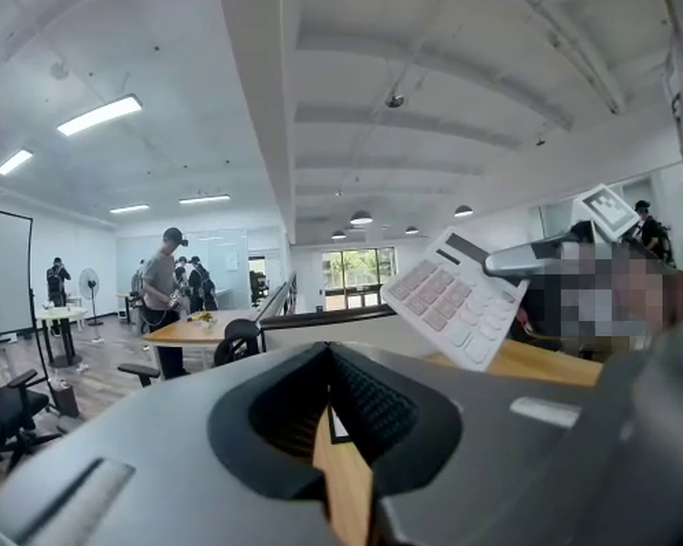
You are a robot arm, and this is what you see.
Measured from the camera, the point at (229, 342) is 0.65 meters away.
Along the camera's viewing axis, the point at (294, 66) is 1.90 meters out.
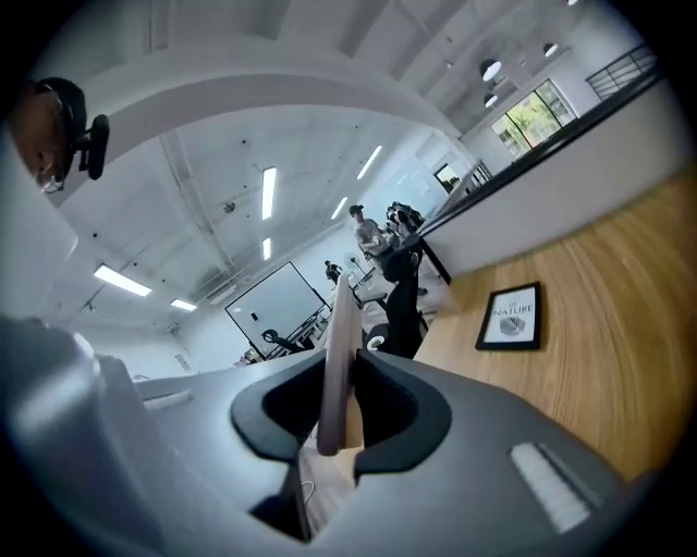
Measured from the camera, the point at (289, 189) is 4.01 meters away.
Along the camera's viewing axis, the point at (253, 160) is 2.47 meters out.
